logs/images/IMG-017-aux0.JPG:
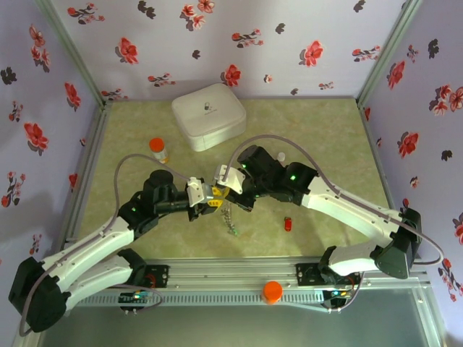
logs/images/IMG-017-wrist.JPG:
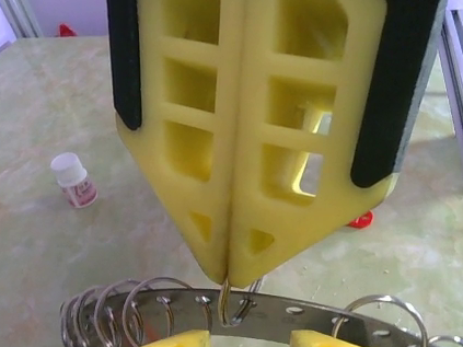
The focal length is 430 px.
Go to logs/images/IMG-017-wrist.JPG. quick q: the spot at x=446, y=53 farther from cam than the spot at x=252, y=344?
yes
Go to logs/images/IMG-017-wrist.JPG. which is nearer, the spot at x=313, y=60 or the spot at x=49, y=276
the spot at x=313, y=60
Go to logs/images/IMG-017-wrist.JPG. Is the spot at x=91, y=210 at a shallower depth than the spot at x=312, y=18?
no
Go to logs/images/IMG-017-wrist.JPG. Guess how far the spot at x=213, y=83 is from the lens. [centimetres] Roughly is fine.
8 cm
